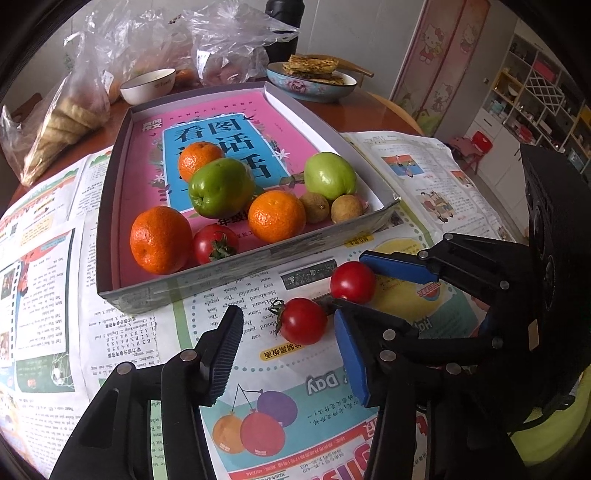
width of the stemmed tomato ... 3 cm
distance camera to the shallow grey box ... 13 cm
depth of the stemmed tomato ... 12 cm
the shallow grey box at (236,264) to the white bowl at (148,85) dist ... 38 cm
